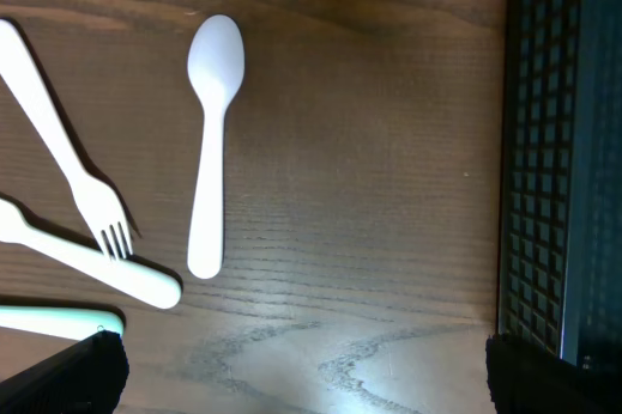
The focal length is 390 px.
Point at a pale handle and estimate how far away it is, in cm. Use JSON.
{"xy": [6, 49], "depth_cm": 22.8}
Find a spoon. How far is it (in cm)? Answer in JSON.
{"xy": [73, 323], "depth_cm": 25.3}
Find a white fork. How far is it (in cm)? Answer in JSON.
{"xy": [97, 201], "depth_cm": 24.1}
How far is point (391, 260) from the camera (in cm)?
25.1
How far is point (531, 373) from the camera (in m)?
0.076
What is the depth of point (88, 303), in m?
0.257
